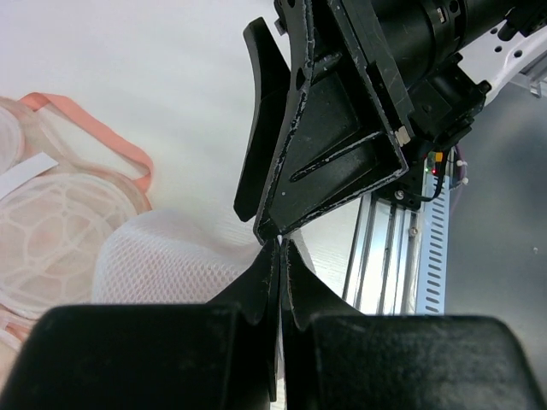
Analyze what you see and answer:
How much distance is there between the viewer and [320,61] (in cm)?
14.2

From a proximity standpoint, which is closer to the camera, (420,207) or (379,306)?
(379,306)

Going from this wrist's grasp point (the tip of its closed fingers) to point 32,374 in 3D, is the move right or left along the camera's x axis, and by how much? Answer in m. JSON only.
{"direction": "left", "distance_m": 0.024}

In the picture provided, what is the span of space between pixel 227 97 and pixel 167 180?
0.510 ft

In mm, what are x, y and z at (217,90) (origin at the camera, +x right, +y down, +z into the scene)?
(-86, -164, 477)

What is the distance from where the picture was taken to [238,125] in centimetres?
46.0

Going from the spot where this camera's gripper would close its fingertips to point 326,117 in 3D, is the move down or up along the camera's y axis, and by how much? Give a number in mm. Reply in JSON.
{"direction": "up", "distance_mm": 60}

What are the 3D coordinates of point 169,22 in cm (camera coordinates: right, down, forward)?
(-16.7, -28.3, 51.1)

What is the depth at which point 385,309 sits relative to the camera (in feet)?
1.305

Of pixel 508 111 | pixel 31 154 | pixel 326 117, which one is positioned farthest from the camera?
pixel 508 111

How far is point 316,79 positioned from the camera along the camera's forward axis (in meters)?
0.148

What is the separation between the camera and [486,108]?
58.4 cm

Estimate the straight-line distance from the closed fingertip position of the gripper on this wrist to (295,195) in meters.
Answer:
0.029

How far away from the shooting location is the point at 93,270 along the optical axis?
343 millimetres

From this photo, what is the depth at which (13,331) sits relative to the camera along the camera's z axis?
29.9 centimetres

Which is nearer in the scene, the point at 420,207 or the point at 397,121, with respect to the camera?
the point at 397,121

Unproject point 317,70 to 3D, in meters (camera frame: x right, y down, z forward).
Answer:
(0.017, -0.058, 0.143)

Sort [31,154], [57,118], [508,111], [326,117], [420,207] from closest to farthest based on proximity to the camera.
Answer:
[326,117] → [31,154] → [57,118] → [420,207] → [508,111]

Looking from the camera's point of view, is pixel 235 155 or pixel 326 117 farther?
pixel 235 155

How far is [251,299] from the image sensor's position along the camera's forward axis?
0.082 metres

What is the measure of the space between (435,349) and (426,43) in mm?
183

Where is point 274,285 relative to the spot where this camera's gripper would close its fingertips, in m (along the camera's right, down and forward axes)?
(-0.002, 0.003, -0.056)

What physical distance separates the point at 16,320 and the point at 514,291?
576 mm

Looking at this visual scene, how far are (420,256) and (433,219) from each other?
0.065 meters

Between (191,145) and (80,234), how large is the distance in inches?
6.52

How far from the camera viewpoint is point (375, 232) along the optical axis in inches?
17.28
